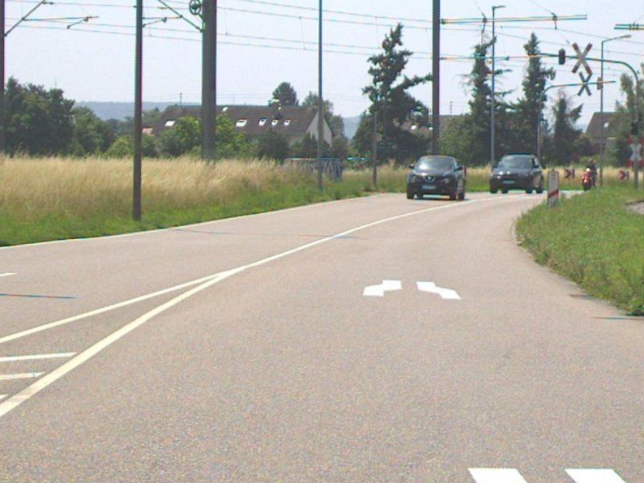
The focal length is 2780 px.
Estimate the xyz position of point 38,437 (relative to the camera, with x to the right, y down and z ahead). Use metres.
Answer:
(-1.68, 1.15, 16.48)

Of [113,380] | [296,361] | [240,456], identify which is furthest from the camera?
[296,361]

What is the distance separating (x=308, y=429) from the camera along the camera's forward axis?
17179 millimetres

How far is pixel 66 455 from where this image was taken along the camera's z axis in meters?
15.3

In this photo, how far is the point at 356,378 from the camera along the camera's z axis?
2139 cm

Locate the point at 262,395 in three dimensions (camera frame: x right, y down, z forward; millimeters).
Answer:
(-416, 1080, 19591)

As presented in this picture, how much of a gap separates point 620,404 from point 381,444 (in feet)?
10.7

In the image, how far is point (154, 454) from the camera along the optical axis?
15466 millimetres

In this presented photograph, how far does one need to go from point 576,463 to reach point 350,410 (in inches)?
136

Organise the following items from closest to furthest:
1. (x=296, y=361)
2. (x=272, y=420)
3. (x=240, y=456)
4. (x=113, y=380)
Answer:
(x=240, y=456) → (x=272, y=420) → (x=113, y=380) → (x=296, y=361)

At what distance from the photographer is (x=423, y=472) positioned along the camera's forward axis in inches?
582

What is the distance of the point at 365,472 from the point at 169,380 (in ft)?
20.9

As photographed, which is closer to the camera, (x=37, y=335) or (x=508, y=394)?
(x=508, y=394)

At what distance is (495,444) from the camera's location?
1643 cm

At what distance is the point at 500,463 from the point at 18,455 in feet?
8.71

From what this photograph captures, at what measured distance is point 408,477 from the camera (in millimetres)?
14397

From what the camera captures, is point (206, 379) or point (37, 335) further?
point (37, 335)

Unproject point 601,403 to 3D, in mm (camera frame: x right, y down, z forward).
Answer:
(1935, 1122, 19209)

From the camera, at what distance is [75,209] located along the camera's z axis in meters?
64.7

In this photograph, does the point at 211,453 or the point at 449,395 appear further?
the point at 449,395

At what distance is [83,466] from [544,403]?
514cm

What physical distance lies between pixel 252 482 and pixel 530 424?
3.84m

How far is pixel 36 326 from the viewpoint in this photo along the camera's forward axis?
2704cm
